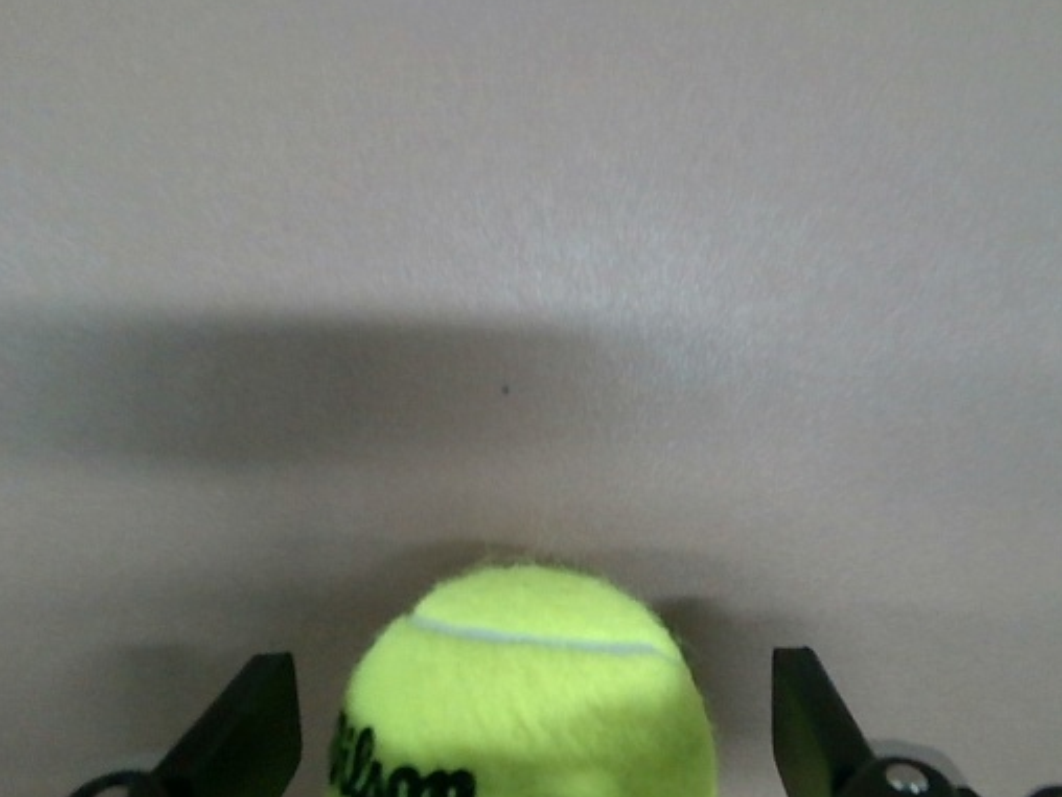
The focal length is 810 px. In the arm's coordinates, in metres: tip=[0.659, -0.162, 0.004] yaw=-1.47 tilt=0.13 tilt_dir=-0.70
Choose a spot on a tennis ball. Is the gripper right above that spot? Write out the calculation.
Tennis ball: pixel (523, 733)
Going straight down, the gripper lands at: (537, 674)
Gap right in the image ≈ -0.003 m
Gap up in the image ≈ 0.011 m (measured in the arm's xy plane; from this camera angle, the point appears below the landing spot)
Image right, in the arm's axes = (cos(yaw), sin(yaw)) = (cos(-1.47), sin(-1.47)) = (0.101, -0.995)
Image up, in the arm's axes = (-sin(yaw), cos(yaw)) = (0.995, 0.101)
Move = gap right × image right + gap up × image up = -0.003 × (0.101, -0.995) + 0.011 × (0.995, 0.101) = (0.011, 0.004) m
Goal = tip + move = (0.659, -0.162) + (0.011, 0.004) = (0.670, -0.158) m
Length of the move = √(0.011² + 0.004²) = 0.012 m
Lined up (within 0.02 m)? 0.012 < 0.02, so yes
